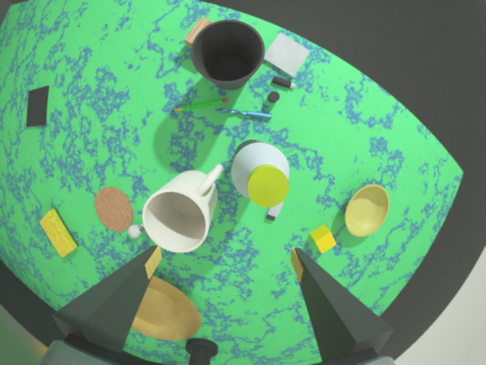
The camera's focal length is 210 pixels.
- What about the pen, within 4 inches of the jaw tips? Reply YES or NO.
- NO
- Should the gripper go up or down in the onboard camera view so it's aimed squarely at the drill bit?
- up
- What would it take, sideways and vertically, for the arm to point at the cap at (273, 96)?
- right by 2.4 inches, up by 5.8 inches
